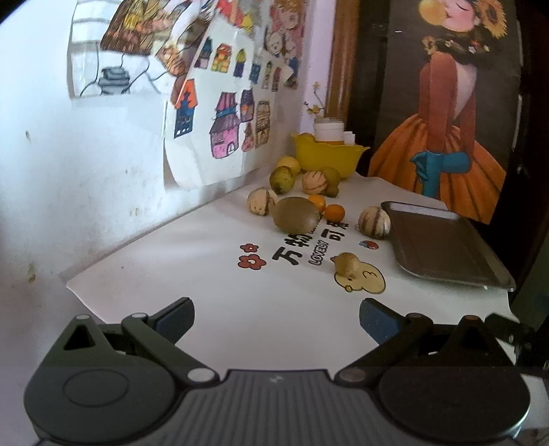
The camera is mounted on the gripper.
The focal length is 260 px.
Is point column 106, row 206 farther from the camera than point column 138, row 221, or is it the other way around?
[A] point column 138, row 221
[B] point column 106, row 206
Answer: A
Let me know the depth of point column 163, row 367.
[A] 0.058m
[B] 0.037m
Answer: A
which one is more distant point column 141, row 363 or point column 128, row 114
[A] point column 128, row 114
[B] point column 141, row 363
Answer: A
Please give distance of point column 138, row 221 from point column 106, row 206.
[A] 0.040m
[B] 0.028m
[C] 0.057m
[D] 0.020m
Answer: C
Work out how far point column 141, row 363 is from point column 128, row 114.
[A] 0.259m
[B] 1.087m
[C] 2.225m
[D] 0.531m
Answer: A
